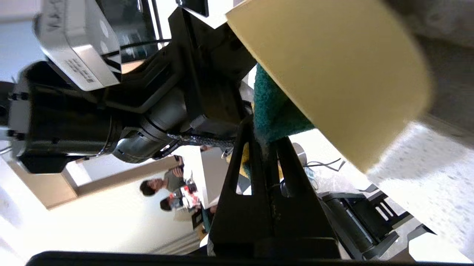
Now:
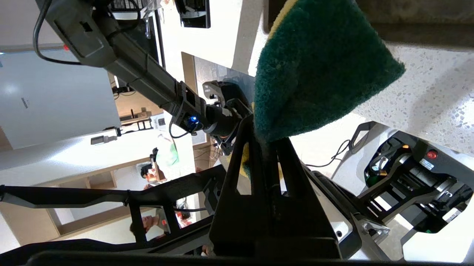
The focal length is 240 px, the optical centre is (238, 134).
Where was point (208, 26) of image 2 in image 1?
[207, 14]
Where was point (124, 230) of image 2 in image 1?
[136, 189]
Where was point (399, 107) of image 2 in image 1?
[453, 221]
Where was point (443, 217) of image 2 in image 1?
hidden
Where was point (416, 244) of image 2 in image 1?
[424, 243]
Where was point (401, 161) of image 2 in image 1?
hidden
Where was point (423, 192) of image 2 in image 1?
hidden
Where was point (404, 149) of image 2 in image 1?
hidden
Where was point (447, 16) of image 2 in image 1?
out of view
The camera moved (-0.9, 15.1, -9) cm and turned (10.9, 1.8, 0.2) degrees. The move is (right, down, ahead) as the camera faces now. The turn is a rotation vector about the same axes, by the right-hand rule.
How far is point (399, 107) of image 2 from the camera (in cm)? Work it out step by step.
Same point in image 1: (453, 221)
Lens distortion: small
Corrected for the turn = (453, 221) rotated by (-10.9, -1.8, -0.2) degrees = (459, 273)
Shift in y = 273 - 107 = 166 px
Pixels from centre = 273 - 134 = 139 px
Depth = (focal length * move down - pixels from centre * move ahead) / shift = (240 * 15.1 - 139 * (-9)) / 166 = (3624 - (-1251)) / 166 = 4875 / 166 = 29.4 cm
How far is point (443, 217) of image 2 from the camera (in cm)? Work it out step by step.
Same point in image 1: hidden, so can't triangulate
Depth by eye ≈ 86.9 cm
